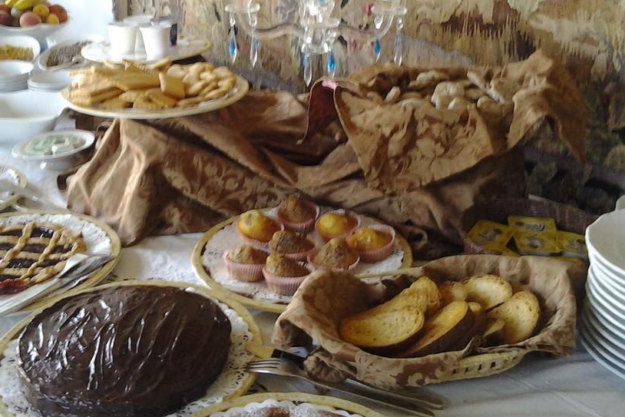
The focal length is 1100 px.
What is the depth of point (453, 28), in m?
1.910
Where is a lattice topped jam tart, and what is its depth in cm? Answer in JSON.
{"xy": [7, 257], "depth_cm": 158.8}
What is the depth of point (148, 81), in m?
1.799
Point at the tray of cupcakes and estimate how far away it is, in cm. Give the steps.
Position in the image: (293, 251)
Edge pixels: (191, 262), (404, 239)
Span in pixels = sqrt((404 - 191)^2 + (262 - 239)^2) = 214 px
Physical span: about 30.7 cm
Depth = focal length * physical span / span in pixels = 1100 * 30.7 / 214 = 157.8 cm
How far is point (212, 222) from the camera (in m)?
1.742
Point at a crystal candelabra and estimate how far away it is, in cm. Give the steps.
Position in the image: (315, 15)
Edge pixels: (224, 9), (404, 18)
Span in pixels = sqrt((404 - 224)^2 + (18 - 9)^2) = 180 px
Physical span: about 29.1 cm
Depth = focal length * physical span / span in pixels = 1100 * 29.1 / 180 = 177.8 cm
